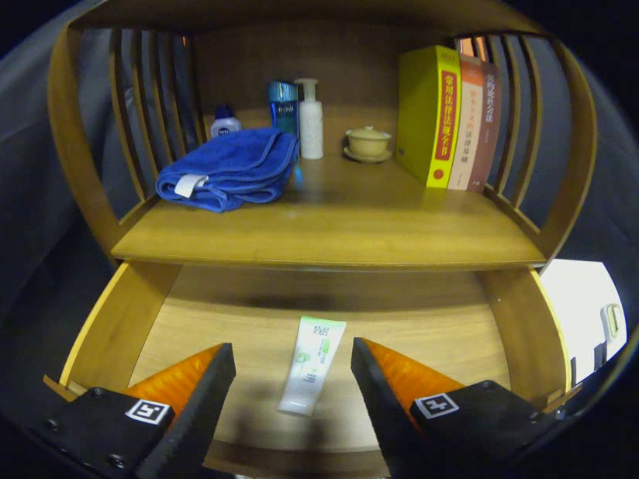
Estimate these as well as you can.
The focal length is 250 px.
[INFO] more distant: point [409, 146] or point [449, 239]: point [409, 146]
[INFO] camera-to-point [417, 74] distance (centimeters): 31.9
[INFO] distance between point [253, 169] and point [417, 74] (centimeters): 34.0
[INFO] closest to lens, point [368, 91] or point [253, 169]: point [253, 169]
[INFO] range to point [336, 356] (centimeters): 27.3
[INFO] point [273, 183] depth (centimeters): 30.6
[INFO] point-to-point distance point [368, 91]–point [273, 183] (centimeters): 32.7
